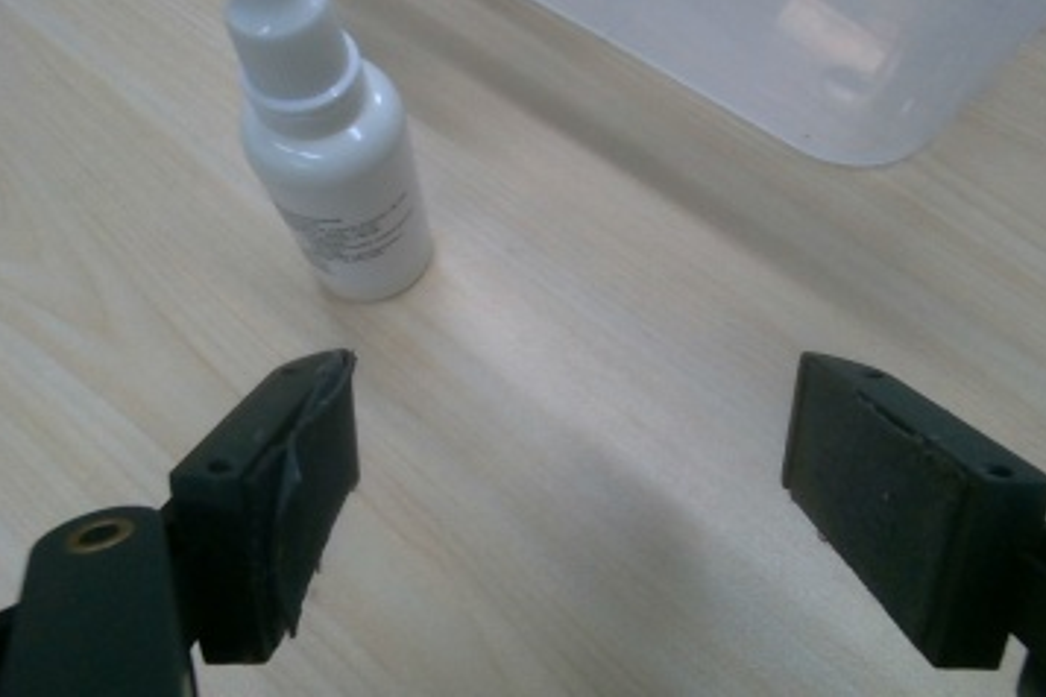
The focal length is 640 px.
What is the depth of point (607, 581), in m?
0.131
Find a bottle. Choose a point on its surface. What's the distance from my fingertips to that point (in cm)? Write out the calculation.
Where the fingertips would meet: pixel (562, 382), depth ~ 11.2 cm
Bottle: pixel (332, 156), depth ~ 10.9 cm
Forward = object depth - fingertip depth = 10.9 - 11.2 = -0.3 cm
Right of the fingertips ~ -4.0 cm
Down from the fingertips ~ -3.9 cm
Distance = sqrt(forward**2 + right**2 + down**2) = sqrt((-0.3)**2 + (-4.0)**2 + (-3.9)**2) = 5.6 cm
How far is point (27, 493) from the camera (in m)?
0.138
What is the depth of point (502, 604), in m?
0.129
